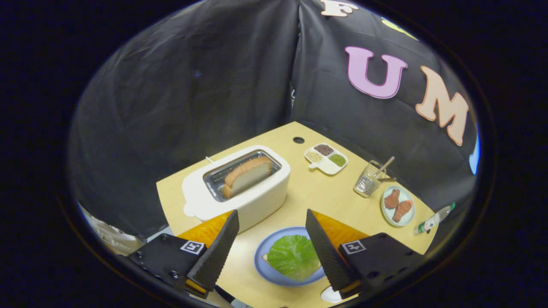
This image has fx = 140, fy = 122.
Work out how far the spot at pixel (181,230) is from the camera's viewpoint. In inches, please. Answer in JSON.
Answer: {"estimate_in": 11.3}
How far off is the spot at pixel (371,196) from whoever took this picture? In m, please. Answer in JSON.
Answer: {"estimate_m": 0.426}
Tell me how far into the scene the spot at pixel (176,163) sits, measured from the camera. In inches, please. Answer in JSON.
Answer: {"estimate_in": 23.9}
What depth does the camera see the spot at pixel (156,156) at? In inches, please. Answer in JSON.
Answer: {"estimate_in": 19.9}
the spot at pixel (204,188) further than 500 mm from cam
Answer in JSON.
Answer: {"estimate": false}
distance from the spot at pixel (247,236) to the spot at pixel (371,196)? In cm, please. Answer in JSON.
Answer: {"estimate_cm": 45.5}
